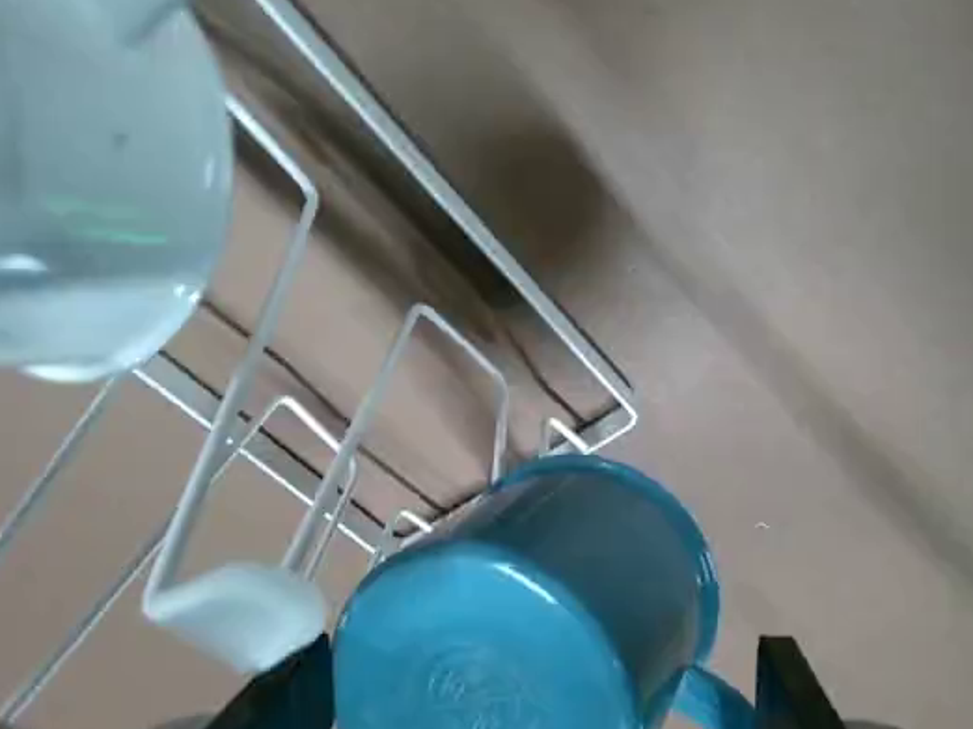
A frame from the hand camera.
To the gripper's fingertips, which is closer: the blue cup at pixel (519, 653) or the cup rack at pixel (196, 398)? the blue cup
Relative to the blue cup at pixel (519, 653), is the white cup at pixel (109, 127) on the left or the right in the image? left
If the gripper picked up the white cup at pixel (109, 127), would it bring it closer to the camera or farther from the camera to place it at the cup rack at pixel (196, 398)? farther
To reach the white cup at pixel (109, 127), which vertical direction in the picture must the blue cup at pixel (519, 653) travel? up
